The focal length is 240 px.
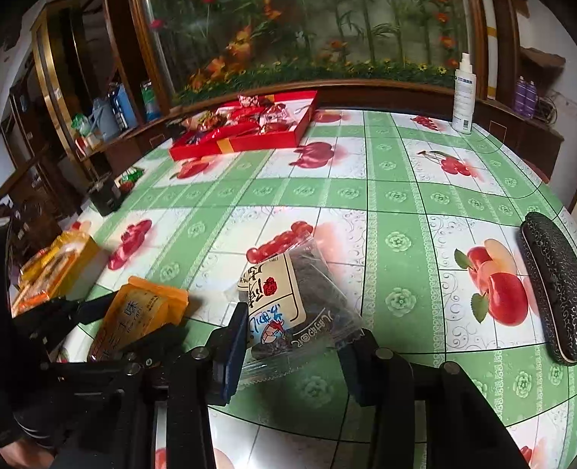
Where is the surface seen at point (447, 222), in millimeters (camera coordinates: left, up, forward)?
(-156, 14, 193)

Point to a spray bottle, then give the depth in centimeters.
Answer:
(463, 94), 29.9 centimeters

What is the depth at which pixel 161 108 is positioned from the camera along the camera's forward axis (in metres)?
1.169

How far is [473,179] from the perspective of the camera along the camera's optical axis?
23.7cm

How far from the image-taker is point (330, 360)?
128 millimetres

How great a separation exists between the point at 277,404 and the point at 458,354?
4.75 inches

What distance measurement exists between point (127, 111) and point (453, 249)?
186.1 centimetres

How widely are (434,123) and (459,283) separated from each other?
0.411m

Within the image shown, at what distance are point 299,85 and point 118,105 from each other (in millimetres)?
1311

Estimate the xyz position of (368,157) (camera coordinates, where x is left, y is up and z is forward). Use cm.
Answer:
(-11.1, 10.9, 30.2)

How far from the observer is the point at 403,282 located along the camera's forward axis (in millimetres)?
158

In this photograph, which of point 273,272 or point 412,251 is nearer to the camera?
point 273,272

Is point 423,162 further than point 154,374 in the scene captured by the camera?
Yes

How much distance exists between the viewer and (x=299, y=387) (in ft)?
0.390

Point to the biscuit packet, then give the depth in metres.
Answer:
(140,319), 0.139 metres

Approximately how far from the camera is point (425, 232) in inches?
7.43

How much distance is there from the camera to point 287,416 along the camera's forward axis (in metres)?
0.106

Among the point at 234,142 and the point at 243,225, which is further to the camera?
the point at 234,142

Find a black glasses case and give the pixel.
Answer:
[556,289]

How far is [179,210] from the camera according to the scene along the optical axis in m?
0.283

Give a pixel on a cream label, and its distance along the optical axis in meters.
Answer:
(289, 289), 0.111 meters
